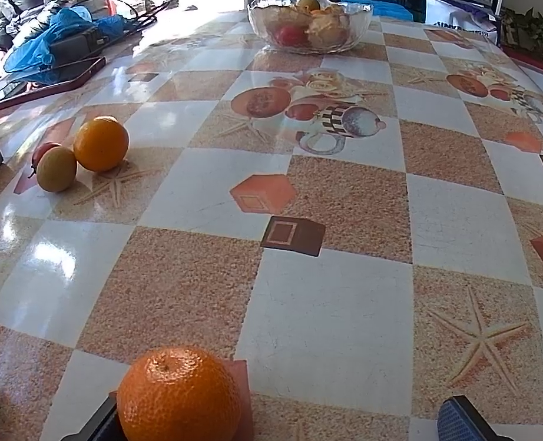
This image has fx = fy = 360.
> Calculate the distance from the orange at pixel (180, 405) to the point at (504, 240). Tell me briefly.
Just about 6.4 in.
> Need depth of the orange at pixel (180, 405) from the camera. Tell me briefly.
It's roughly 3.1 in from the lens.
> The point at (90, 169) from the point at (186, 419), distance? Tell me briefly.
~6.4 in
> Estimate the distance from the camera to the point at (90, 169). Tell me briefly.
Roughly 7.6 in from the viewpoint.
> Depth comparison between the point at (89, 305) and the point at (504, 240): which is farther? Tell me briefly.
I'd go with the point at (504, 240).
